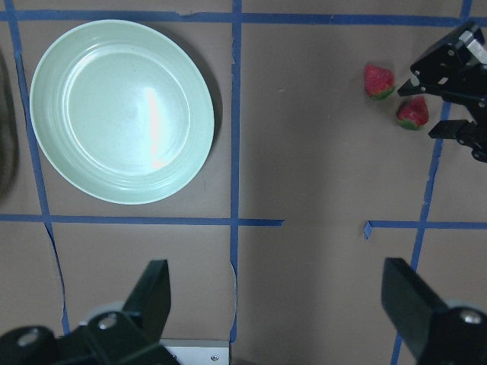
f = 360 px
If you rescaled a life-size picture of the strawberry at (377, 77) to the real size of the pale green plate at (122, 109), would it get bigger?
Yes

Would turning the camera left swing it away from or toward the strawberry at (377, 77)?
Away from

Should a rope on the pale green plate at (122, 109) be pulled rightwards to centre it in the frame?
Yes

